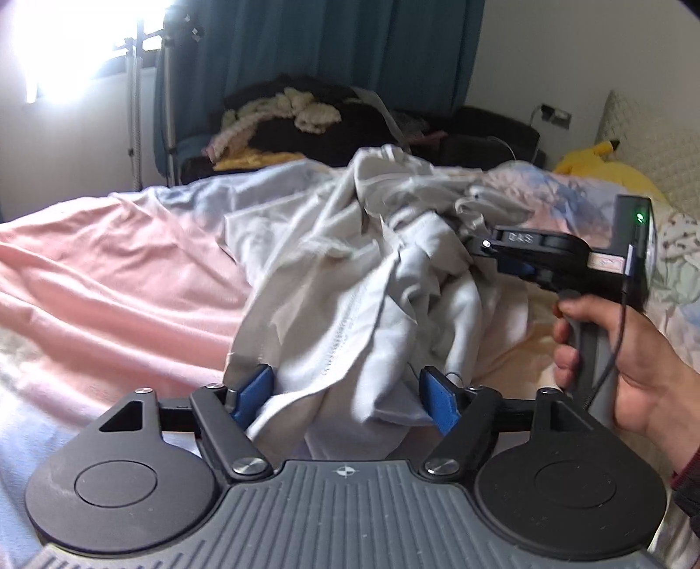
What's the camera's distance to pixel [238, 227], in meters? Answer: 0.32
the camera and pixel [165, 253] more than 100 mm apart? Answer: Yes
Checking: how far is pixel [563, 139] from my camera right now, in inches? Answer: 47
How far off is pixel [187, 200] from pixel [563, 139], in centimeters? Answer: 164
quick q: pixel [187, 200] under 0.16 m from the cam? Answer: No
